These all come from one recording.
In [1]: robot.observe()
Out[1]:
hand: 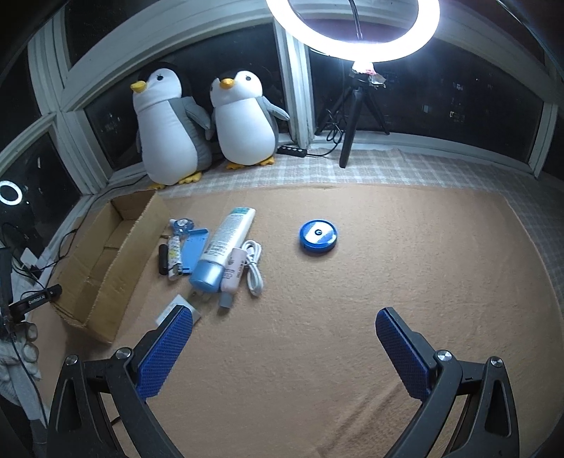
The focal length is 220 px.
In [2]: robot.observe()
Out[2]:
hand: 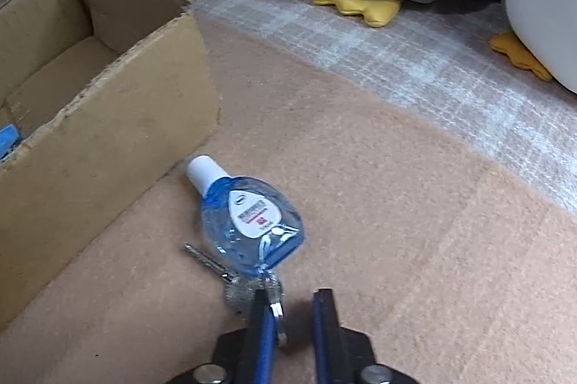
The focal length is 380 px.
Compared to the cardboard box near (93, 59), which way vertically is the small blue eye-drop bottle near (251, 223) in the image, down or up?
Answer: down
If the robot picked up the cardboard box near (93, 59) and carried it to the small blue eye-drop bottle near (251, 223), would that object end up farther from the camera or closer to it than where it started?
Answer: closer
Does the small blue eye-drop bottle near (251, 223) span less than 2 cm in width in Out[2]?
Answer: no
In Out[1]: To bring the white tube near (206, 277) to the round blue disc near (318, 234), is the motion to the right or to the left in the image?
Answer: right
